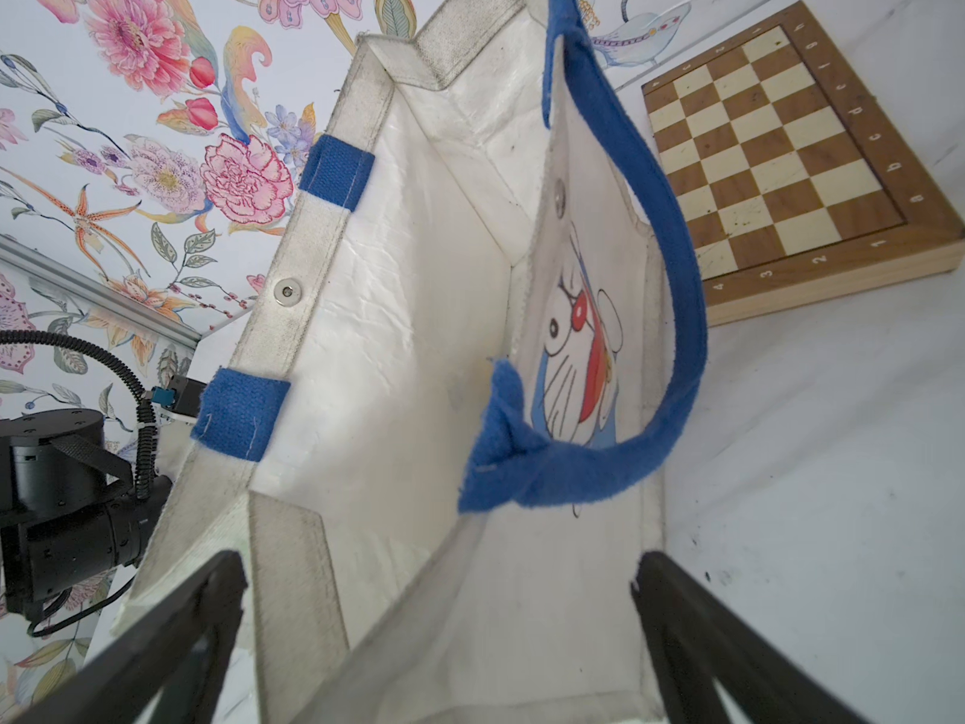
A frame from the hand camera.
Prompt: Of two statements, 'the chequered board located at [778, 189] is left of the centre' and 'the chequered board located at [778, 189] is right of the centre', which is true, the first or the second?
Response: the second

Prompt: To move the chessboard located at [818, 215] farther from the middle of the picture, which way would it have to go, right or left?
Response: right

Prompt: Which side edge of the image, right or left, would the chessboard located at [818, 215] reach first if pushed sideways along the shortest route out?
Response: right

